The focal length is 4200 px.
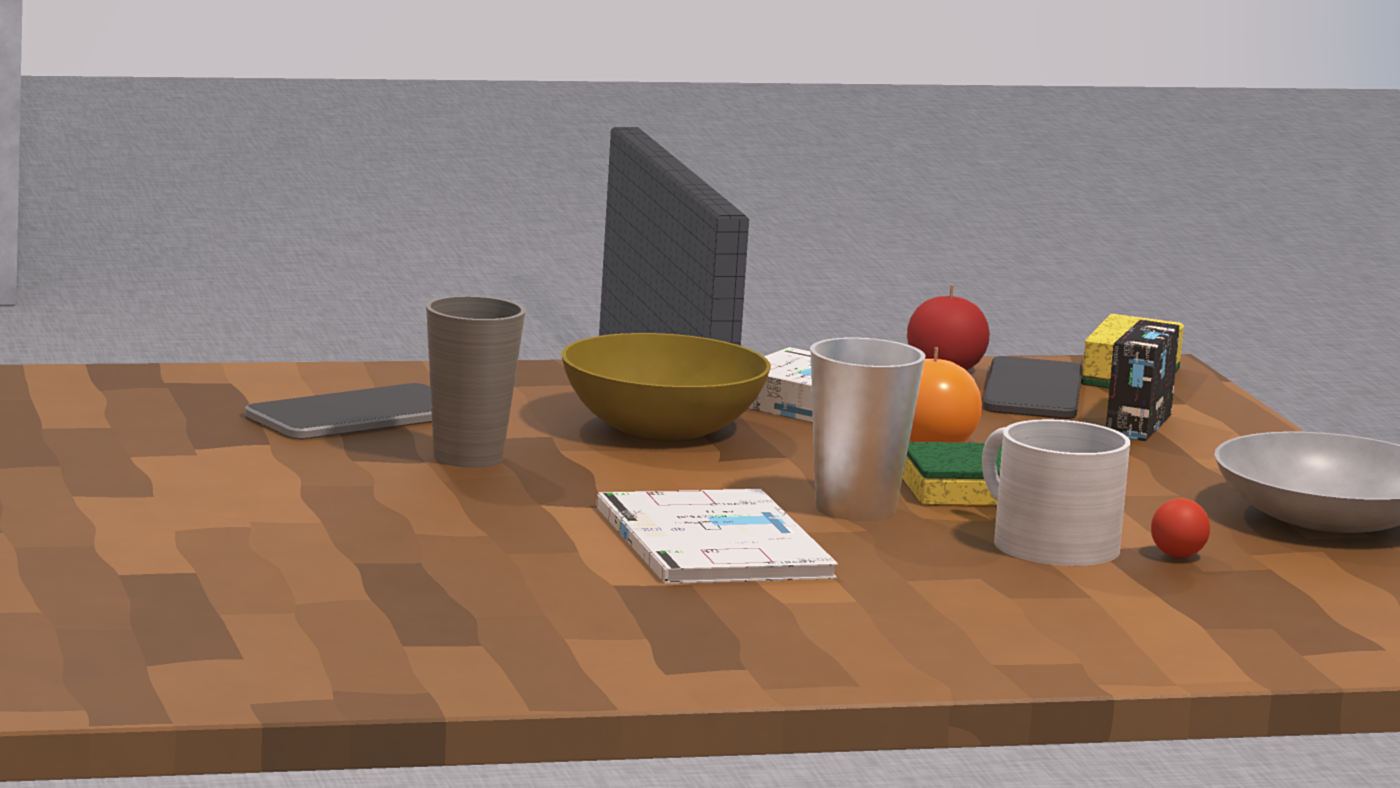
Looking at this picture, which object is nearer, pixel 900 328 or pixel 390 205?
pixel 900 328

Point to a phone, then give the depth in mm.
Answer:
[1033,387], 3213 mm

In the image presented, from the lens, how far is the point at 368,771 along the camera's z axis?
4159 millimetres

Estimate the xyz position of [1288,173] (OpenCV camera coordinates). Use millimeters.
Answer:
(1024, -384, 7314)

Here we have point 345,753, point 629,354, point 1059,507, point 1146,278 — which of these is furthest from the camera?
point 1146,278

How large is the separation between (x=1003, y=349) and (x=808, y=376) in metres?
2.874

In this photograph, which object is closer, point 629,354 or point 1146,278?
point 629,354

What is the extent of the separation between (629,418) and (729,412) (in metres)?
0.072

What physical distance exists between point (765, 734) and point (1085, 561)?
392mm

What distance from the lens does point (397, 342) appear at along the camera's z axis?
579.8 centimetres

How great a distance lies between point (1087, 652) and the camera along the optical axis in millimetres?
2621

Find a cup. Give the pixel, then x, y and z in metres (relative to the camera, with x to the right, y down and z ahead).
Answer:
[862, 423], at (0.110, 0.020, 2.842)

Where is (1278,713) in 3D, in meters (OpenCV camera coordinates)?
(0.354, 0.196, 2.575)

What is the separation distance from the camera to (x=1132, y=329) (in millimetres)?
3146

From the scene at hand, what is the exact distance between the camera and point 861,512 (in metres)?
2.865

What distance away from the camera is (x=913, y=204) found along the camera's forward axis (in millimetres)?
6876

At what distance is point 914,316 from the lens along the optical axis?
3.258 m

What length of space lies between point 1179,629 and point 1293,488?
344 mm

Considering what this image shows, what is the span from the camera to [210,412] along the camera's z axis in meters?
3.030
